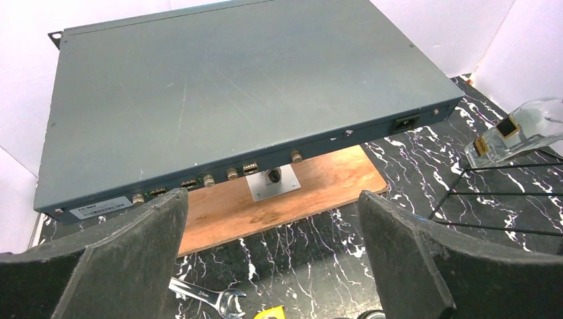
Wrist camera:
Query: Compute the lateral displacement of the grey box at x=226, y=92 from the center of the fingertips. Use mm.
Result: Close to 53 millimeters left.
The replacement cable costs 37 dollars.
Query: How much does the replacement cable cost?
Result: The replacement cable costs 37 dollars.
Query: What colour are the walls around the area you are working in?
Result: White
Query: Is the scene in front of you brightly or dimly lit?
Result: Brightly lit
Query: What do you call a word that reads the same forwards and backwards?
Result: A palindrome
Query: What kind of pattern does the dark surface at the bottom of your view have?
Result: White marble-like veins
